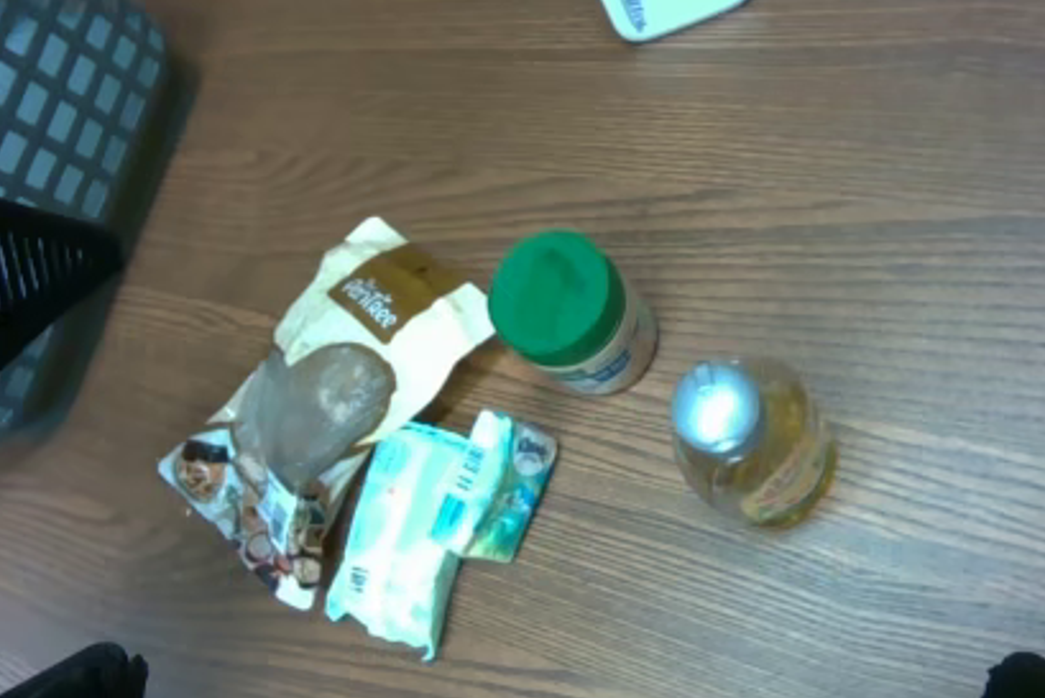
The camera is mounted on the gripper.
From the camera's perspective, is 'to the right of the bottle located at (x=576, y=323)' a wrong description of where the snack pouch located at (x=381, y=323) is?
[A] no
[B] yes
[B]
If the gripper were lined up over the bottle located at (x=576, y=323) but meant to reach the snack pouch, which way should it shift in the image, right or left?
[A] left
[B] right
[A]
